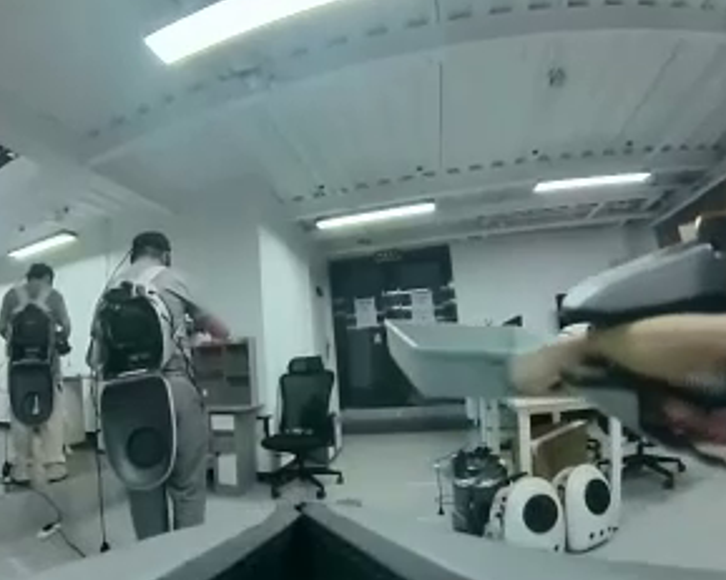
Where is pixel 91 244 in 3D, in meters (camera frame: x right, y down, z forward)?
(-2.997, -0.554, 3.551)

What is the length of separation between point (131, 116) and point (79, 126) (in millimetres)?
428

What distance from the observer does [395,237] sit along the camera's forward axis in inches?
192.03

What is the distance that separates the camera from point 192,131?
2594 millimetres

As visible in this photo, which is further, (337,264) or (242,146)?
(337,264)

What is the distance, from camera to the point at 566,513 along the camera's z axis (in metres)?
1.688

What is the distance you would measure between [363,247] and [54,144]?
3.645m

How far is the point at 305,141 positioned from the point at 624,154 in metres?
3.271

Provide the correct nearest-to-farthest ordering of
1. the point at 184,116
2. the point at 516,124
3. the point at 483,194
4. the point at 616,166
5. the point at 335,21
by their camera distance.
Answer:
the point at 335,21 < the point at 184,116 < the point at 516,124 < the point at 616,166 < the point at 483,194

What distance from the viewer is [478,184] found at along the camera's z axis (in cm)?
378.8

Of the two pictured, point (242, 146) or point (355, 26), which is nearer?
point (355, 26)

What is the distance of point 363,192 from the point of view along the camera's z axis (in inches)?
156.15

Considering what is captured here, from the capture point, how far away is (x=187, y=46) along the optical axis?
4.626 feet

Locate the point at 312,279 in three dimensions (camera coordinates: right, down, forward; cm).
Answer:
(-61.7, -12.7, 467.5)

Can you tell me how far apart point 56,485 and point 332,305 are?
3.898m

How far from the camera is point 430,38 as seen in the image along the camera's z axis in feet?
6.427

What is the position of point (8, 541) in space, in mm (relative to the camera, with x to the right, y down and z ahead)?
(-2014, 1487, 1340)

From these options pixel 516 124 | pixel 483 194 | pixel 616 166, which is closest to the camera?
pixel 516 124

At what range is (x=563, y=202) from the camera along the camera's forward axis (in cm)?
426.8

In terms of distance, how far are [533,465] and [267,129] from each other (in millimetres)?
2907

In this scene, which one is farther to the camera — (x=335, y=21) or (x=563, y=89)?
(x=563, y=89)

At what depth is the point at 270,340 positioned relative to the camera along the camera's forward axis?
3245 millimetres

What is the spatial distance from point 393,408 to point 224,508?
2.920 meters
